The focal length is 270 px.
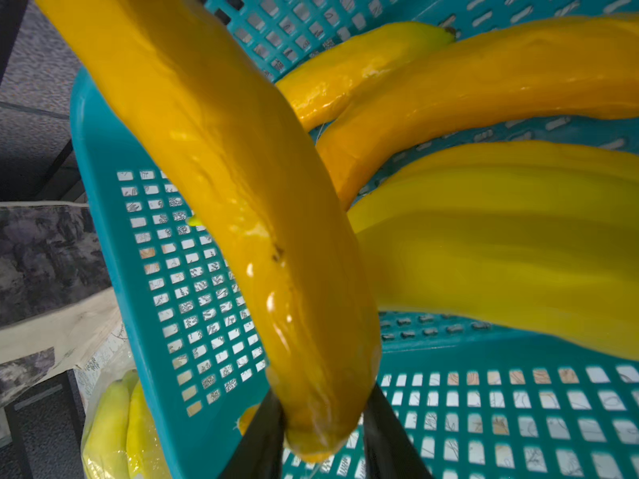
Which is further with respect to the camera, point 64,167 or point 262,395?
point 64,167

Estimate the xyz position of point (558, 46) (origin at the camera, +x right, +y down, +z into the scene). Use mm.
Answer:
(89, -67, 101)

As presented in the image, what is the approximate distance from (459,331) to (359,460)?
0.291ft

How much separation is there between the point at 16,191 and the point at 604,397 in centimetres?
73.4

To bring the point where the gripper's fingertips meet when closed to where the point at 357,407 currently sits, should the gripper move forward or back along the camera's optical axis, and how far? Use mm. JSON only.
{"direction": "back", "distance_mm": 21}

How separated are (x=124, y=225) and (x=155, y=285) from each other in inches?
1.68

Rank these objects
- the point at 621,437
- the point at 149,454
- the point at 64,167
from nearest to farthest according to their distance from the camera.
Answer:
the point at 621,437 < the point at 149,454 < the point at 64,167

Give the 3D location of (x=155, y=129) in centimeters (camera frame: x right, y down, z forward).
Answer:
(-3.7, -2.3, 6.1)

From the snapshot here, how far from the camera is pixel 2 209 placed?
323 millimetres

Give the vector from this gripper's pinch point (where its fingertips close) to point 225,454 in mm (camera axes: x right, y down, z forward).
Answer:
(-65, 85, 86)

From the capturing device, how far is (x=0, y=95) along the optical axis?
276 millimetres

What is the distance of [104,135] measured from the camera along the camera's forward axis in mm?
181

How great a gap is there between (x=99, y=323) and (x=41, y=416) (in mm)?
385

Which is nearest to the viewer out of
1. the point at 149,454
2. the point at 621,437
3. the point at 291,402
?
the point at 291,402

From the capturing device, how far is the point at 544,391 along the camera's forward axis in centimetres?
12.3

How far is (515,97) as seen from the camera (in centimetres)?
11.1

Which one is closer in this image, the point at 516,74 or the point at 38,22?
the point at 516,74

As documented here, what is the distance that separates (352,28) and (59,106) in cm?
36.1

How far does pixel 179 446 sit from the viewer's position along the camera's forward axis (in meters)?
0.172

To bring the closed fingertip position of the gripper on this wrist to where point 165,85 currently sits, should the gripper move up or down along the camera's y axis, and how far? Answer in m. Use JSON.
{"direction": "up", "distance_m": 0.082}

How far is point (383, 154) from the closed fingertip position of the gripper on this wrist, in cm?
10.9

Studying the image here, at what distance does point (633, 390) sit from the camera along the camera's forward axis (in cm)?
10.8

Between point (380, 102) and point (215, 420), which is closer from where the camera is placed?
point (380, 102)

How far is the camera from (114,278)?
17.7 cm

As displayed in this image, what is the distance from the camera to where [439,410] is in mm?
141

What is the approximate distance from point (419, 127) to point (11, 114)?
1.431 feet

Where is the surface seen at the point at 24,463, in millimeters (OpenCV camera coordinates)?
(-590, 416, 532)
